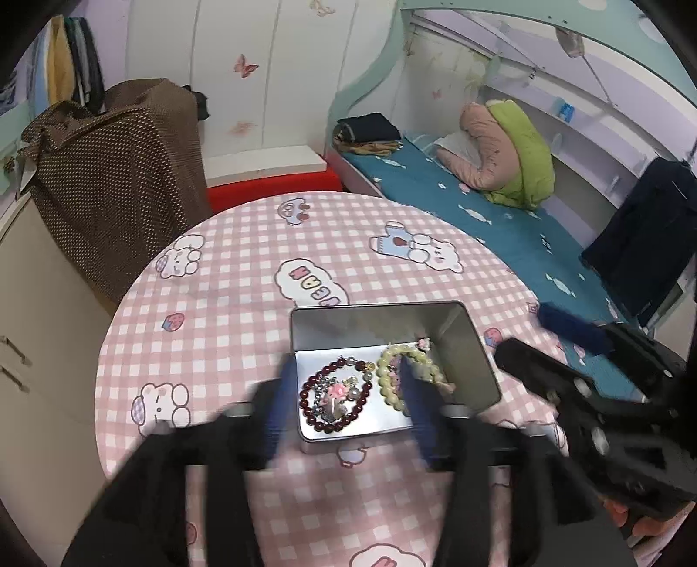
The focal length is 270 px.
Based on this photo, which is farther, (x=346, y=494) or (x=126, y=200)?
(x=126, y=200)

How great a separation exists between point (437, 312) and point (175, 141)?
831mm

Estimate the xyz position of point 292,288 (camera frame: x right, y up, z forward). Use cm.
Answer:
(-6.2, 0.4, 28.8)

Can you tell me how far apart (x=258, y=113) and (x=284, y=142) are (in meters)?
0.24

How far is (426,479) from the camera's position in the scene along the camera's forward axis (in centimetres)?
17.7

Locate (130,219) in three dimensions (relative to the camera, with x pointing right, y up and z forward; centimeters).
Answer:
(-61.3, 20.4, 54.5)

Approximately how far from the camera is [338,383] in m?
0.22

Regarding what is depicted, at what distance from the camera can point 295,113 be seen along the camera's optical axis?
123.4cm

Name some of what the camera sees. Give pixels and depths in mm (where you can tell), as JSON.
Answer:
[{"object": "pale yellow bead bracelet", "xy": [385, 381]}, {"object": "open metal tin", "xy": [392, 339], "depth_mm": 249}, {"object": "pink checked tablecloth", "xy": [244, 279], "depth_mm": 286}, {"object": "dark red bead bracelet", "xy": [335, 399]}]

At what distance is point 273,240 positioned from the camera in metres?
0.33

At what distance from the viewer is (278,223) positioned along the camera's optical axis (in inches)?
14.09

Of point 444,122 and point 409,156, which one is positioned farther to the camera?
point 444,122

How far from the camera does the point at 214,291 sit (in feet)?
0.88

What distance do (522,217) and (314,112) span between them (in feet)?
4.27

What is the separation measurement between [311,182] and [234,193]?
1.237ft

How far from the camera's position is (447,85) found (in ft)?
4.46

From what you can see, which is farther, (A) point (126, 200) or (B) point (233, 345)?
(A) point (126, 200)

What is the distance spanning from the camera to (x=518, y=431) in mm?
65
